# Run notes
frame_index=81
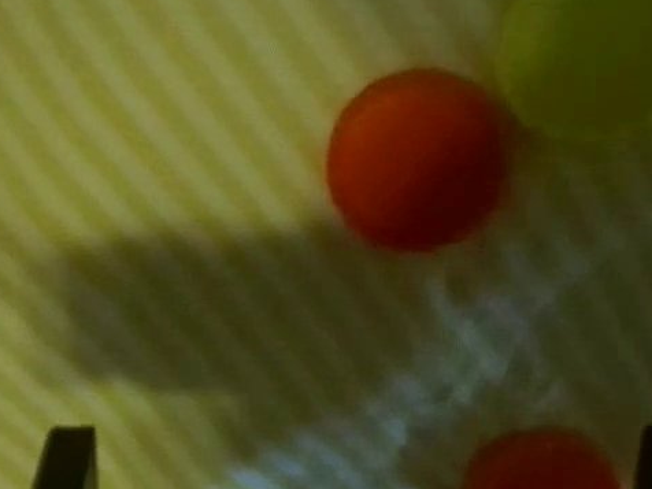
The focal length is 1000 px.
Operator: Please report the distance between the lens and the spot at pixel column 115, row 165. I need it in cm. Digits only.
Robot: 18.9
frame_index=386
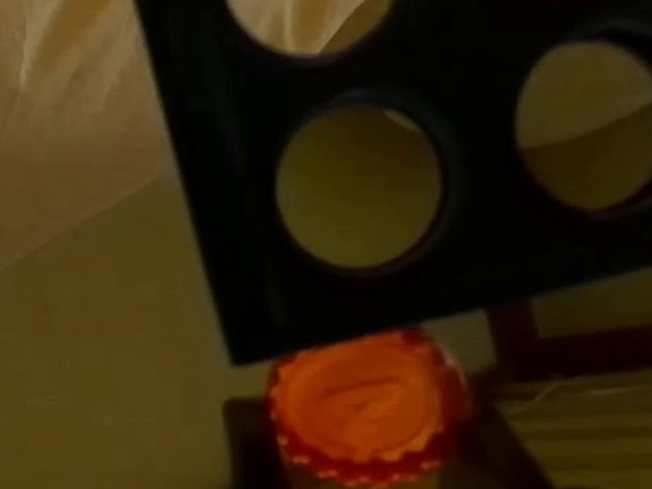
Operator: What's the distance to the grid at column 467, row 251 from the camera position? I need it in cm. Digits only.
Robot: 16.0
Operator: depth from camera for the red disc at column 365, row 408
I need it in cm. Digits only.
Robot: 15.7
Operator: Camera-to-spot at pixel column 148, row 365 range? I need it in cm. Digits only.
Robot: 154.7
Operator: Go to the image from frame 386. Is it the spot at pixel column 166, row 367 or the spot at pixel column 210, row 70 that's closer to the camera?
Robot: spot at pixel column 210, row 70
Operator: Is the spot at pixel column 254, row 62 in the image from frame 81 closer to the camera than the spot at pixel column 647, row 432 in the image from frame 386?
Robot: Yep
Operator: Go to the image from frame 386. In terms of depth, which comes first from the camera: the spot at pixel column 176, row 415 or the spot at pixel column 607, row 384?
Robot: spot at pixel column 176, row 415
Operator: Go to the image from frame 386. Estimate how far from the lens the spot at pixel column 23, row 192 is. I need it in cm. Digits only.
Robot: 48.5
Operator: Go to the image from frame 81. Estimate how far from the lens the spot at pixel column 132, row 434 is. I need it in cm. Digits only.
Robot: 21.4
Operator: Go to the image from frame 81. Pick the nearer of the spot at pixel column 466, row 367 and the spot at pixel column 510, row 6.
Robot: spot at pixel column 510, row 6
